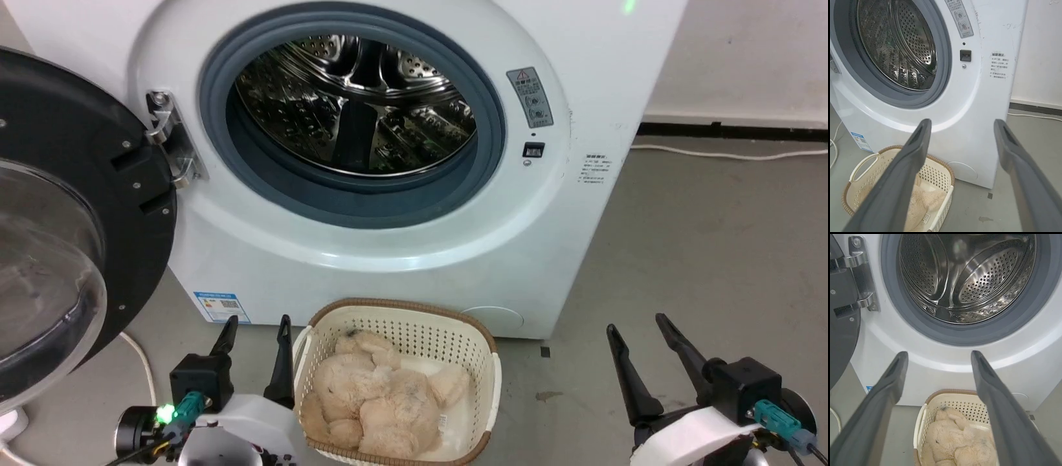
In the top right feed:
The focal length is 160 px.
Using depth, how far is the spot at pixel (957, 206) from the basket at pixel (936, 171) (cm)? Straight line: 14.3 cm.
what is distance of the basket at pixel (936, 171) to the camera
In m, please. Looks like 0.546 m.
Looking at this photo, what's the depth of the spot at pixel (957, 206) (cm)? Approximately 54.2 cm.
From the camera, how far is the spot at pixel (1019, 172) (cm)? It's roughly 7.1 cm from the lens.
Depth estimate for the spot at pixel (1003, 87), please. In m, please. 0.297 m from the camera.
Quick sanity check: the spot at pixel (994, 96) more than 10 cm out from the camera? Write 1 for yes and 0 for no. 1
